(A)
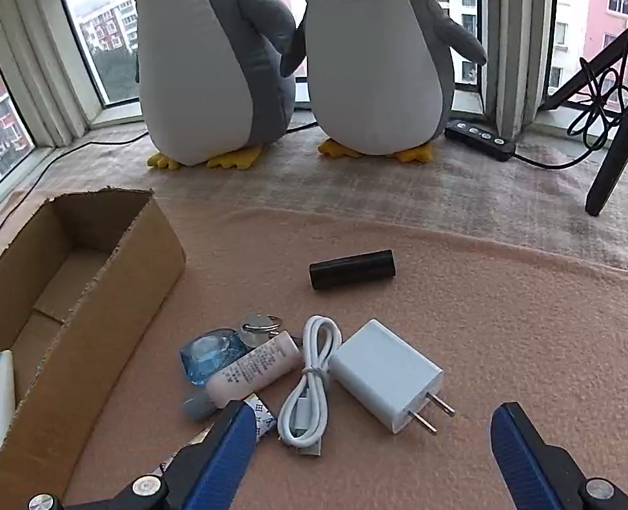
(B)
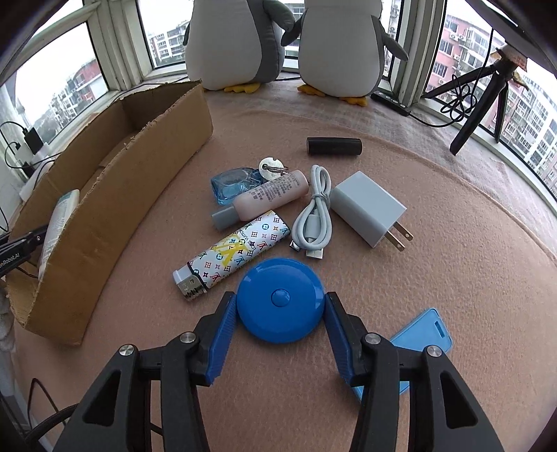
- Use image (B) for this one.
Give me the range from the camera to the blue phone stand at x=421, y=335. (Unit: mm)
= 106
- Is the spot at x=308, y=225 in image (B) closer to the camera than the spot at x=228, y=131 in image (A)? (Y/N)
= Y
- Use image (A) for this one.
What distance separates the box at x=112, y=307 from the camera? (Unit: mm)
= 221
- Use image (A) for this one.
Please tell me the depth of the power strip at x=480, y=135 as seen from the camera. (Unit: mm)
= 331
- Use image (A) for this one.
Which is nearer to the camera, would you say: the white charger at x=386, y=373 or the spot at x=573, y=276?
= white charger at x=386, y=373
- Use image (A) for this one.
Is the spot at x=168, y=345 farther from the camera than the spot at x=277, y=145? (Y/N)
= N
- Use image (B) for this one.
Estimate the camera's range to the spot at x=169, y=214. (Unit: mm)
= 160
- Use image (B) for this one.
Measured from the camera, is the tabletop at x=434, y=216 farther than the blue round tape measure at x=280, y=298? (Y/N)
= Y
